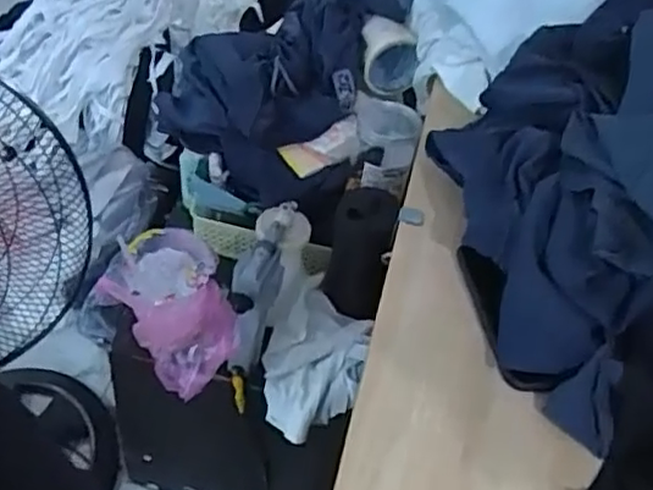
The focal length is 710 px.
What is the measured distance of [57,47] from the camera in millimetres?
1412

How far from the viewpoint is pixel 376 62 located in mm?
1100

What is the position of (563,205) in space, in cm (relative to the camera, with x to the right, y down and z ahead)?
(20.0, -3.5, 63.3)

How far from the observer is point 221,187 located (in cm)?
106.4

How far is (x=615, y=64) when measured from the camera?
695 mm

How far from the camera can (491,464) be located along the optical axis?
56.3 cm

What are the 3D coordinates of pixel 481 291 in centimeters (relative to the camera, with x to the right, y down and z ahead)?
(14.1, 4.1, 68.1)

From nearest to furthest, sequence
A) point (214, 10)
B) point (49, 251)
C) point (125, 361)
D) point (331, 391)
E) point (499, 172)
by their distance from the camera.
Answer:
point (499, 172), point (49, 251), point (331, 391), point (125, 361), point (214, 10)

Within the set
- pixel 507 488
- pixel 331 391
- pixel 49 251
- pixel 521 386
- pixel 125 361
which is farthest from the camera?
pixel 125 361

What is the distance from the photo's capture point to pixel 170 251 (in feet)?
3.220

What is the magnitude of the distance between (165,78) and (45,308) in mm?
649

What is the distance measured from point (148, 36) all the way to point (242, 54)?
42.3 centimetres

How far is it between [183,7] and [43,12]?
31.7cm

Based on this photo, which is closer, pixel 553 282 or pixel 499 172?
pixel 553 282

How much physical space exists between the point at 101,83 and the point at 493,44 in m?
0.782

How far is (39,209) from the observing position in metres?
0.802

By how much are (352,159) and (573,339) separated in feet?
1.663

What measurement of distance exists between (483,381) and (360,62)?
1.974ft

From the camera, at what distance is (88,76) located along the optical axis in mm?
1358

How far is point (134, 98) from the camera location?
1.403 m

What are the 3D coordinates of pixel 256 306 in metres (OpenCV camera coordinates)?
(-0.091, 0.077, 0.904)

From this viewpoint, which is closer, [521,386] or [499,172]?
[521,386]

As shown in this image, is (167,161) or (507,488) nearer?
(507,488)
